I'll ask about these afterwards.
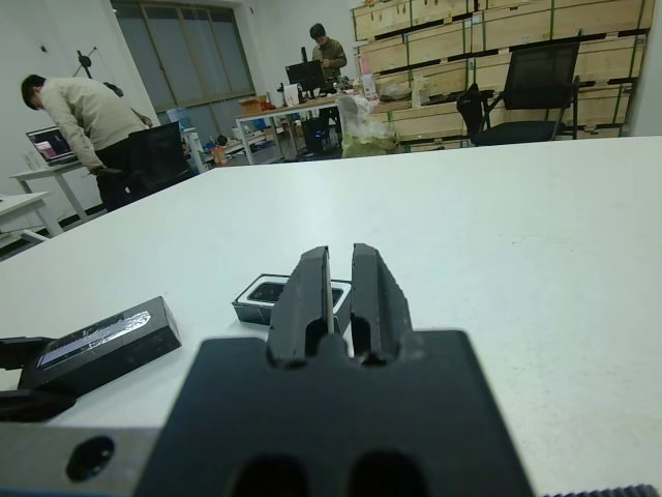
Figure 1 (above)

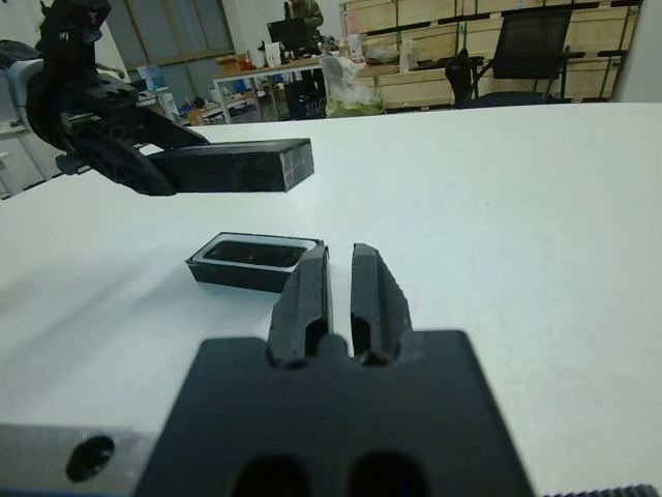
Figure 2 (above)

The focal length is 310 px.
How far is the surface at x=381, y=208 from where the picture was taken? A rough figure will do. 0.3 m.
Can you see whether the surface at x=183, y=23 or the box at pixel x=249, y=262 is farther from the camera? The surface at x=183, y=23.
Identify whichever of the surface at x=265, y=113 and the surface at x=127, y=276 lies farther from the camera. The surface at x=265, y=113.
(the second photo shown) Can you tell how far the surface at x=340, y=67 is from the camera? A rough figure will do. 2.3 m.
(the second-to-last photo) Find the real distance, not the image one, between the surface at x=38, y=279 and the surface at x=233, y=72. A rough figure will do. 5.2 m.
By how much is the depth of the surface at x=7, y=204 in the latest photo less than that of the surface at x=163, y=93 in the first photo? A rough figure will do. 3.3 m.
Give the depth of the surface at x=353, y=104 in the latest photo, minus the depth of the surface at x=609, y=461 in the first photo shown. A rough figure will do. 2.2 m.
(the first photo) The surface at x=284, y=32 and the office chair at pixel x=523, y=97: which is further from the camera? The surface at x=284, y=32.
